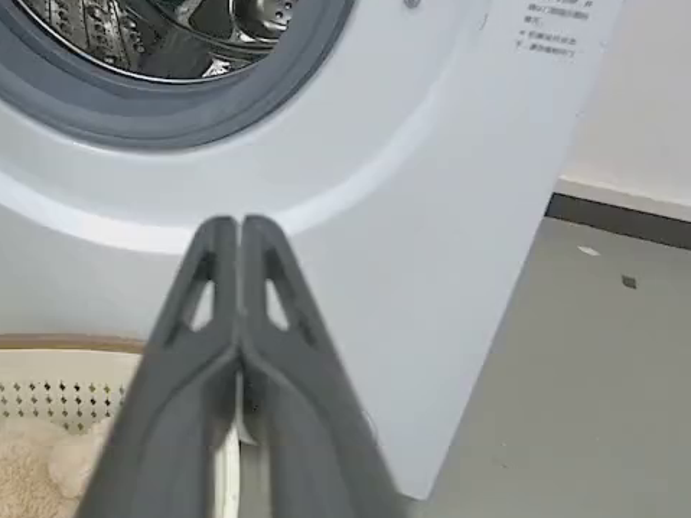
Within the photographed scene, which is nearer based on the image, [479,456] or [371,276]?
[371,276]

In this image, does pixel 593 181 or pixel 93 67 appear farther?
pixel 593 181

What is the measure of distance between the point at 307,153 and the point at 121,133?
13.8cm

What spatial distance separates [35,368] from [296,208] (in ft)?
0.872

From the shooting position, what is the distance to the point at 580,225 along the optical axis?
3.511ft

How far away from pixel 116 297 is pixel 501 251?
305mm

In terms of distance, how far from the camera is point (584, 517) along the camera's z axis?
0.712 m

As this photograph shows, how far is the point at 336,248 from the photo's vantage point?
1.605ft

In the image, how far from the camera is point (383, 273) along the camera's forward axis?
495 millimetres

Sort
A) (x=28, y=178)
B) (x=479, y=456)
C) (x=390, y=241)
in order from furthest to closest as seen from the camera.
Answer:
1. (x=479, y=456)
2. (x=28, y=178)
3. (x=390, y=241)

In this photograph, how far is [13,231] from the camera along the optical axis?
21.60 inches

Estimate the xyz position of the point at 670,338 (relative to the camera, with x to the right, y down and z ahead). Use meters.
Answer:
(0.378, 0.091, 0.917)

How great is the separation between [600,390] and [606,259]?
244 mm

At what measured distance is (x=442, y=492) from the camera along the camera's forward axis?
0.703m

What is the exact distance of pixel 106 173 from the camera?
0.513 m

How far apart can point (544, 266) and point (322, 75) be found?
2.049 ft

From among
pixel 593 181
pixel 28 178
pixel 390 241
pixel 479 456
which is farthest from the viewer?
pixel 593 181

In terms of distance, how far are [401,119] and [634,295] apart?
63.2 centimetres

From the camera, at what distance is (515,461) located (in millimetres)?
745

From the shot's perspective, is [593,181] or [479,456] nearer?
[479,456]

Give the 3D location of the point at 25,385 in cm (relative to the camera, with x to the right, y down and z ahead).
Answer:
(-26.6, 10.7, 56.7)

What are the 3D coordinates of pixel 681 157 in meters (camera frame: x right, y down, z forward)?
(0.423, -0.131, 0.973)

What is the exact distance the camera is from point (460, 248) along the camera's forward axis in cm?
46.9
